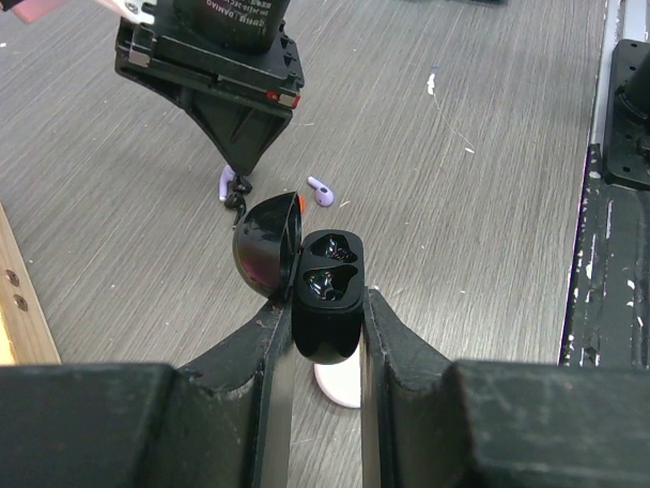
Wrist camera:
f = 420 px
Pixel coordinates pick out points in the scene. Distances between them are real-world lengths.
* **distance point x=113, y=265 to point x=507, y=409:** 13 in
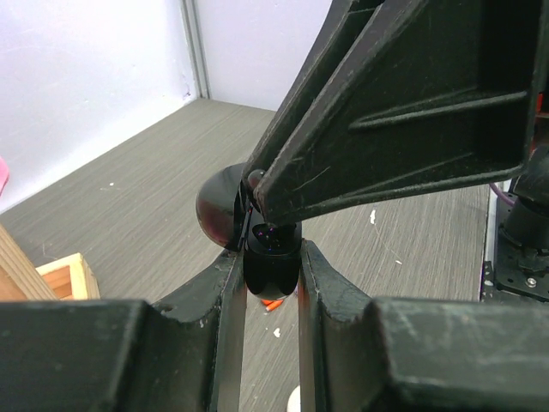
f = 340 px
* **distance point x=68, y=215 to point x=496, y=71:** 24 in
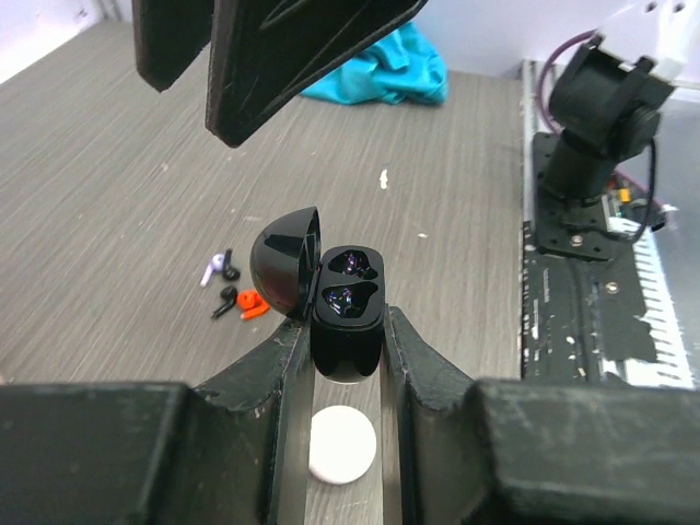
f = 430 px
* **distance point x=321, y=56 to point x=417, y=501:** 5 in
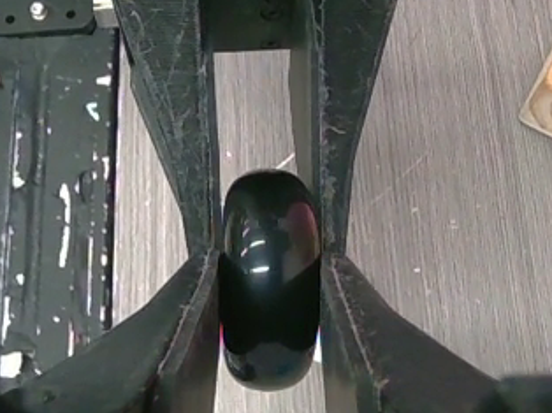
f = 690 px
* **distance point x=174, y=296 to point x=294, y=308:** 1 in
